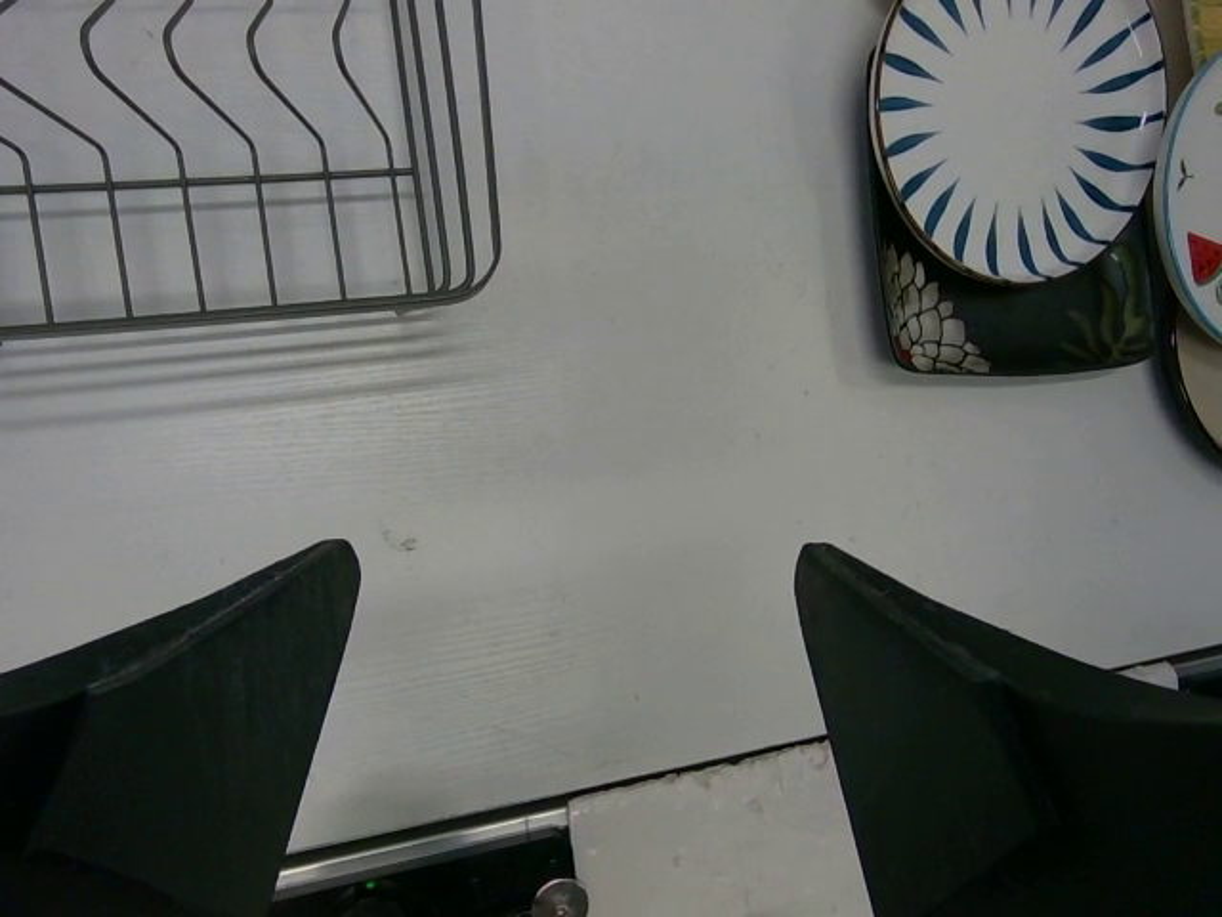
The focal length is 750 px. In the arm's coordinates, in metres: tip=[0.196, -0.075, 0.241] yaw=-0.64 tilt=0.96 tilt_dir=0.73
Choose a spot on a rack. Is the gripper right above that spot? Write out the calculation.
Rack: pixel (222, 161)
Spot straight below the gripper: (469, 524)
Gap right in the image ≈ -0.119 m
Gap up in the image ≈ 0.171 m
Image right, in the arm's axes = (cos(yaw), sin(yaw)) = (cos(-0.64), sin(-0.64)) = (0.802, -0.597)
Image up, in the arm's axes = (-sin(yaw), cos(yaw)) = (0.597, 0.802)
Move = gap right × image right + gap up × image up = -0.119 × (0.802, -0.597) + 0.171 × (0.597, 0.802) = (0.007, 0.208) m
Target = tip + move = (0.196, -0.075) + (0.007, 0.208) = (0.203, 0.133) m
Length of the move = √(0.007² + 0.208²) = 0.208 m
Lined up (within 0.02 m)? 0.208 ≥ 0.02, so no
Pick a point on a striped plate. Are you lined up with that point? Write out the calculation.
Striped plate: pixel (1020, 109)
Spot straight below the gripper: (469, 524)
Gap right in the image ≈ 0.314 m
Gap up in the image ≈ 0.243 m
Image right, in the arm's axes = (cos(yaw), sin(yaw)) = (cos(-0.64), sin(-0.64)) = (0.802, -0.597)
Image up, in the arm's axes = (-sin(yaw), cos(yaw)) = (0.597, 0.802)
Move = gap right × image right + gap up × image up = 0.314 × (0.802, -0.597) + 0.243 × (0.597, 0.802) = (0.397, 0.007) m
Target = tip + move = (0.196, -0.075) + (0.397, 0.007) = (0.593, -0.068) m
Length of the move = √(0.397² + 0.007²) = 0.397 m
Lined up (within 0.02 m)? 0.397 ≥ 0.02, so no
